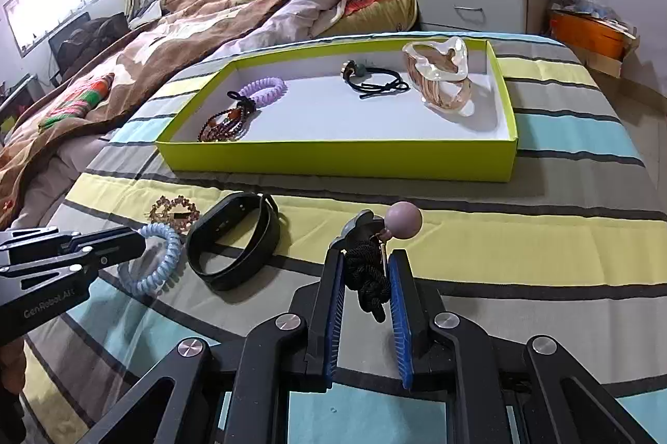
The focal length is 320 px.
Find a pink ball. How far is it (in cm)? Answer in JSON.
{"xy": [404, 219], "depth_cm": 12.0}
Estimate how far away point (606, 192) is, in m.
0.161
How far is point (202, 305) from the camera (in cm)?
15.7
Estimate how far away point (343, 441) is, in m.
0.101
